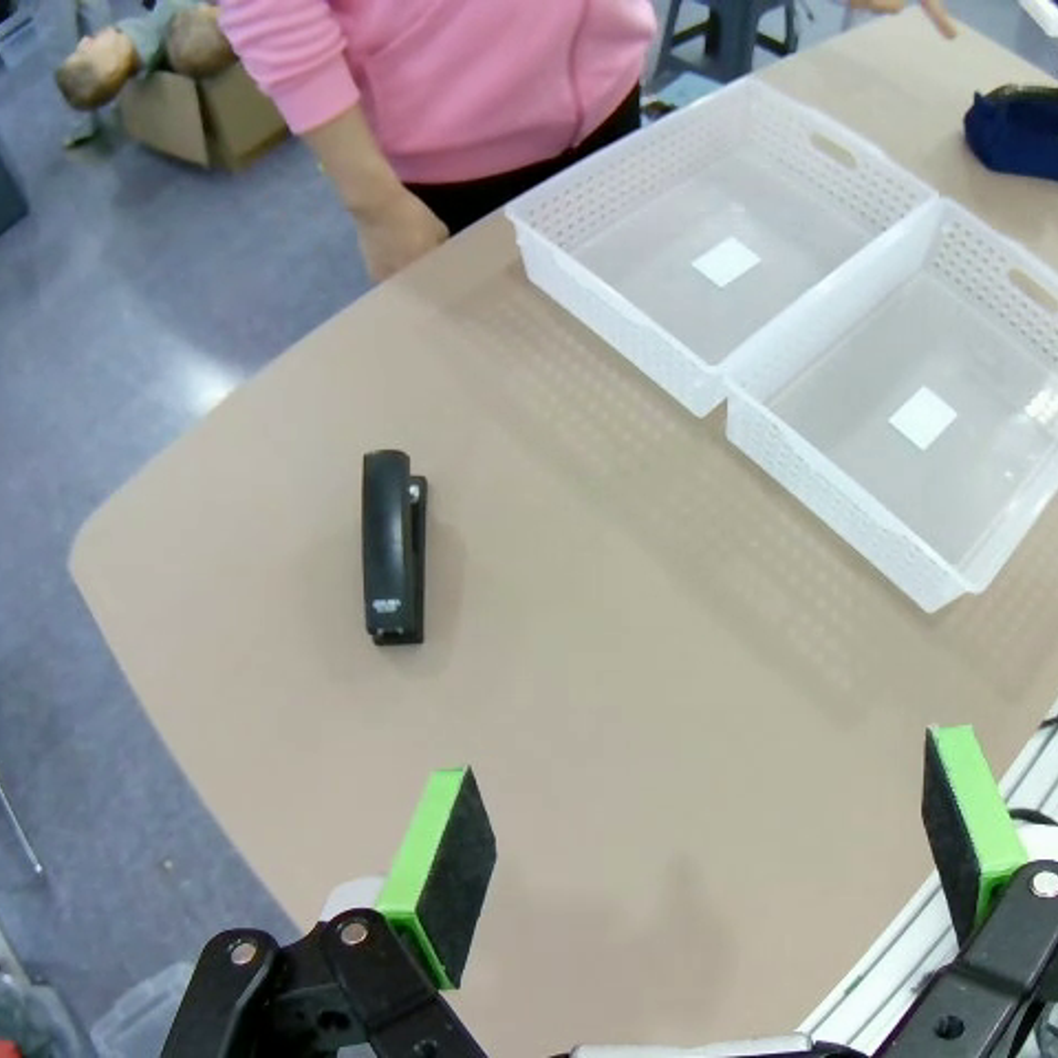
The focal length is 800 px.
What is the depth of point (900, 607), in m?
0.525
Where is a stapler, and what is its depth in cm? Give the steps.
Position in the image: (391, 547)
Edges: (394, 450), (394, 644)
Apparent size = 644 - 450 = 194 px
Real size: about 12.1 cm
Distance = focal length * real size / apparent size = 800 * 12.1 / 194 = 49.9 cm
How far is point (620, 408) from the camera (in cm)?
57.5
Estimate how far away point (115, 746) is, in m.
1.285
